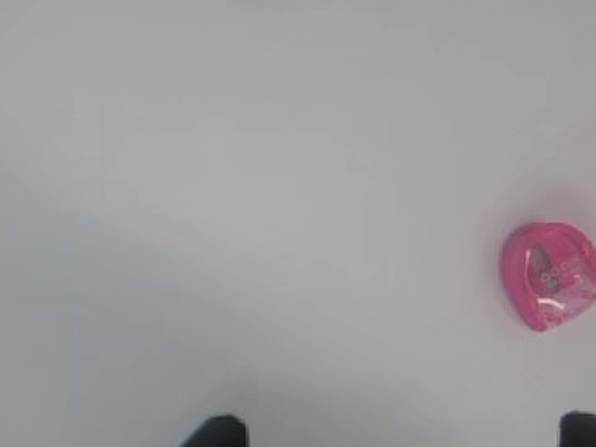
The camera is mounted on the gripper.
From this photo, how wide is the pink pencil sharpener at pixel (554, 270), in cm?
3.8 centimetres

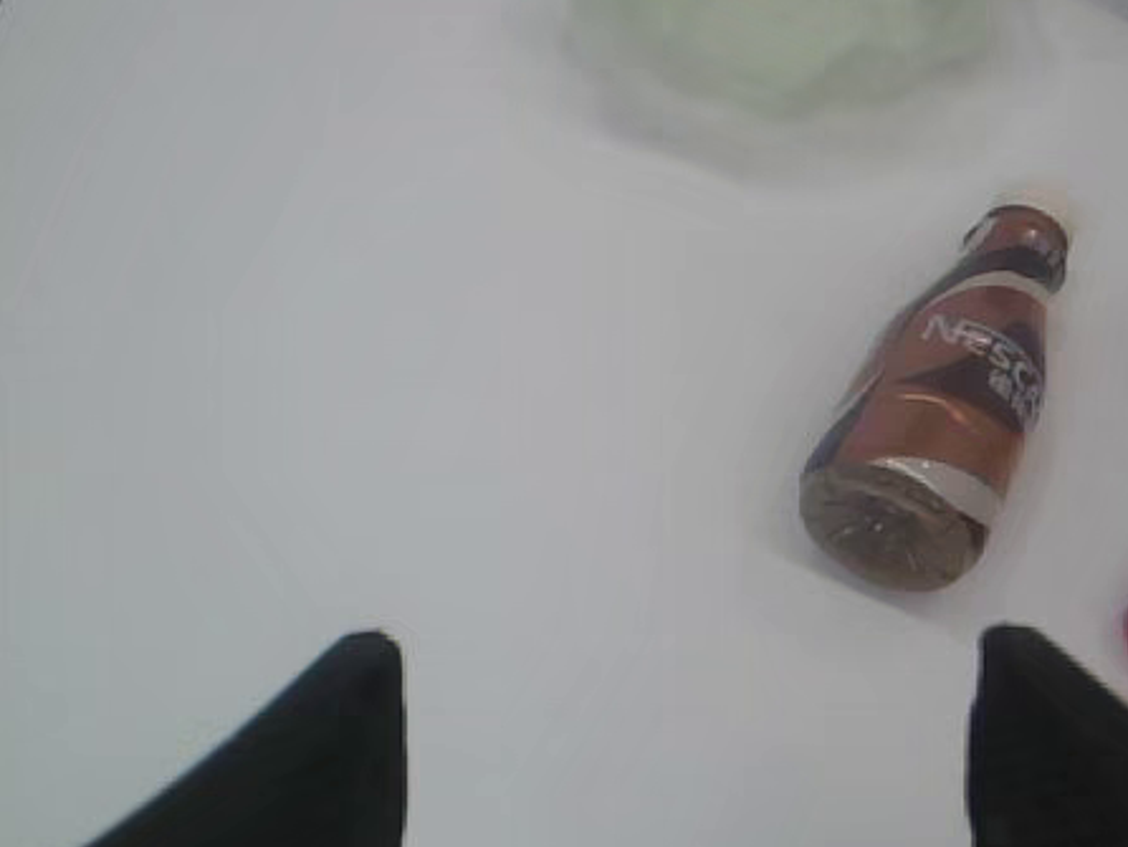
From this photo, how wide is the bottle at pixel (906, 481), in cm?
5.2 centimetres

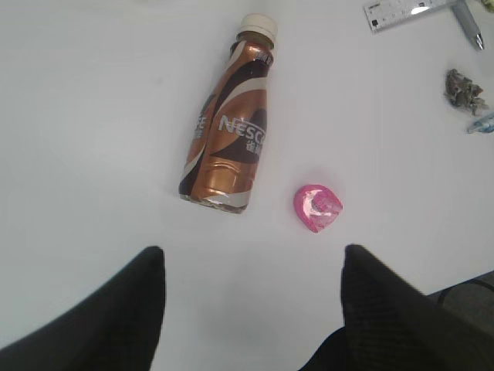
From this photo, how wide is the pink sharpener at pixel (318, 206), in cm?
4.1 centimetres

